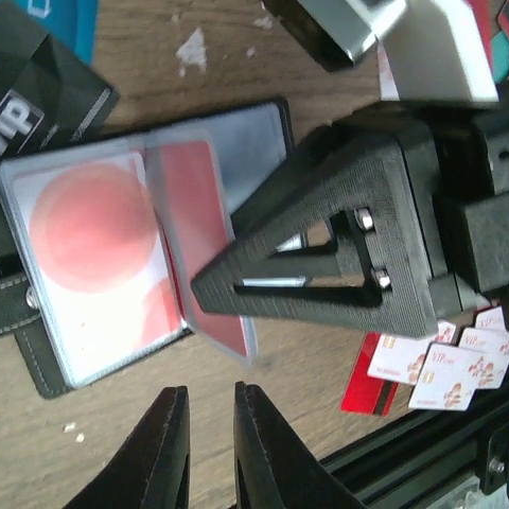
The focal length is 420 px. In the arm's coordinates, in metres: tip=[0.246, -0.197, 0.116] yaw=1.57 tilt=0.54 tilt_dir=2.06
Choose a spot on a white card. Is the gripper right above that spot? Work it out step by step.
White card: at (446, 384)
Spot straight below the gripper: (108, 303)
Offset right in the picture ≈ 0.272 m
Offset up in the picture ≈ -0.114 m
Picture right, in the arm's axes = (cos(yaw), sin(yaw)) = (cos(1.57), sin(1.57)) = (0.001, 1.000)
Picture up, in the arm's axes = (-sin(yaw), cos(yaw)) = (-1.000, 0.001)
Move = offset right × picture right + offset up × picture up = 0.272 × (0.001, 1.000) + (-0.114) × (-1.000, 0.001) = (0.114, 0.272) m
Goal = tip + move = (0.246, -0.197) + (0.114, 0.272) = (0.360, 0.075) m
Distance to move = √(0.114² + 0.272²) = 0.295 m
Lined up (within 0.02 m)? 0.295 ≥ 0.02, so no
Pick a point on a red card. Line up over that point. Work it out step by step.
Red card: at (369, 395)
Spot straight below the gripper: (108, 303)
Offset right in the picture ≈ 0.184 m
Offset up in the picture ≈ -0.100 m
Picture right, in the arm's axes = (cos(yaw), sin(yaw)) = (cos(1.57), sin(1.57)) = (0.001, 1.000)
Picture up, in the arm's axes = (-sin(yaw), cos(yaw)) = (-1.000, 0.001)
Move = offset right × picture right + offset up × picture up = 0.184 × (0.001, 1.000) + (-0.100) × (-1.000, 0.001) = (0.100, 0.184) m
Goal = tip + move = (0.246, -0.197) + (0.100, 0.184) = (0.346, -0.013) m
Distance to move = √(0.100² + 0.184²) = 0.209 m
Lined up before the move (within 0.02 m)? 0.209 ≥ 0.02, so no
